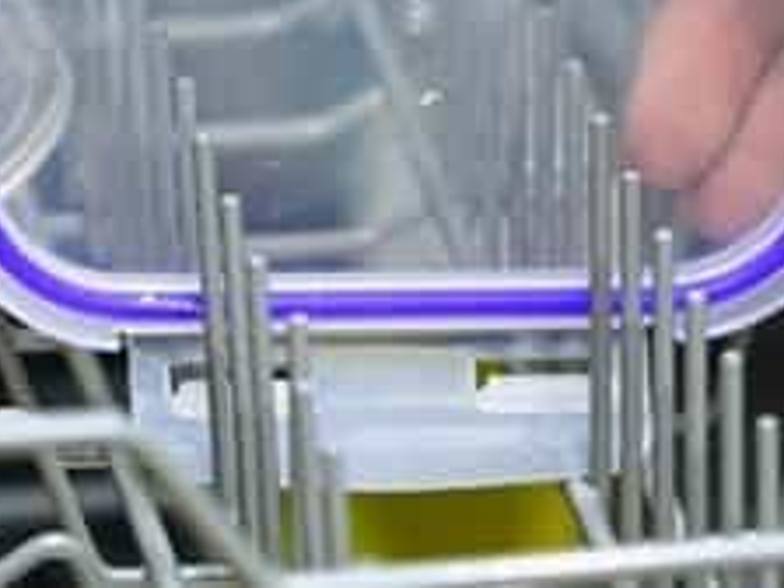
1. Is the camera more than 600 mm away from the rack tine at pixel <600, 302>?
1. Yes
2. No
1
2. What's the distance to the surface at <29, 127> from the camera position?
1. 989 mm
2. 617 mm
3. 385 mm
1
3. I'd like the distance from the camera to the surface at <365, 362>.
1. 999 mm
2. 562 mm
3. 317 mm
1
4. i need the depth for the surface at <351, 243>
1. 527 mm
2. 4422 mm
3. 1071 mm
4. 2176 mm
3
5. What's the range from the camera to the surface at <484, 208>?
1. 2034 mm
2. 1051 mm
2
